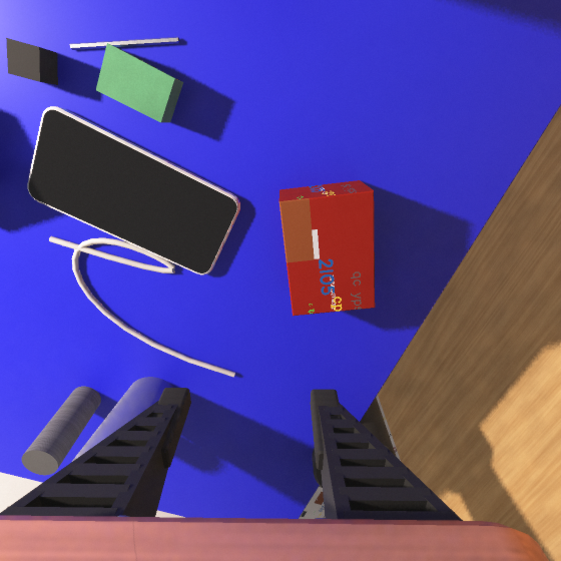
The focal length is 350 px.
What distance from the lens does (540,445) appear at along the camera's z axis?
0.43 m

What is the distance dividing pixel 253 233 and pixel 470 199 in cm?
17.2

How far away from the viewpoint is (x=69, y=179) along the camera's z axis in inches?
10.34

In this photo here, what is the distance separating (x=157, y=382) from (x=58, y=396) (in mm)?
109

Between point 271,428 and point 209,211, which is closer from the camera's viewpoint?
point 209,211

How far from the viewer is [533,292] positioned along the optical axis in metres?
0.52

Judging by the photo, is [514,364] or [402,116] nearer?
[402,116]

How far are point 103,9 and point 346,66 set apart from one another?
162 millimetres

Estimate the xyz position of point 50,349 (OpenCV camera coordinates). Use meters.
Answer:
(-0.218, 0.065, 0.334)

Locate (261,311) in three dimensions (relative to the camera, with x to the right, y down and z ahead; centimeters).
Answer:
(-1.7, 2.7, 31.6)

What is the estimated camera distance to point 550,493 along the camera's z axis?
401 mm

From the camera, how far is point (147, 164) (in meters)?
0.26

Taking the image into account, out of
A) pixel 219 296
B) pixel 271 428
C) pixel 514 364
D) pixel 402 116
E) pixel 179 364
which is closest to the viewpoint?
pixel 402 116

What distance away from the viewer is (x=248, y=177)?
269 millimetres

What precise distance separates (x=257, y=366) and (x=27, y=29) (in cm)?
30.7

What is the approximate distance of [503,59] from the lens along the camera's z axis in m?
0.24

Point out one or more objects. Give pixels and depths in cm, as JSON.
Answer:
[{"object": "cylinder", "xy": [61, 432], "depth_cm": 30.3}, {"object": "phone", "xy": [129, 191], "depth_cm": 26.6}, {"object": "box", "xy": [329, 246], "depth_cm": 24.2}, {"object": "cube", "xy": [32, 62], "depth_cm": 22.2}, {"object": "block", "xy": [138, 84], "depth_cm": 22.5}]

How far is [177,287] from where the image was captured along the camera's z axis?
307 mm
